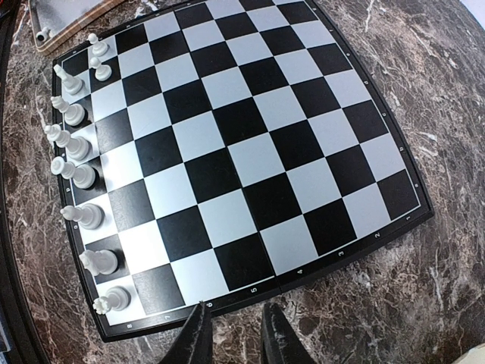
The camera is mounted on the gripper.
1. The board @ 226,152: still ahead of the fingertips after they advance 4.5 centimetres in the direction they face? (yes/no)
Yes.
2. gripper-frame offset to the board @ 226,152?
Left by 0.7 centimetres, then up by 2.8 centimetres, then forward by 11.1 centimetres.
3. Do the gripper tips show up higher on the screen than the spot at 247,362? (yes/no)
Yes.
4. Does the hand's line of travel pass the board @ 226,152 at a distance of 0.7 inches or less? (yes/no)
No.
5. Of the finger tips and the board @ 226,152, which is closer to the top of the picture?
The board @ 226,152.
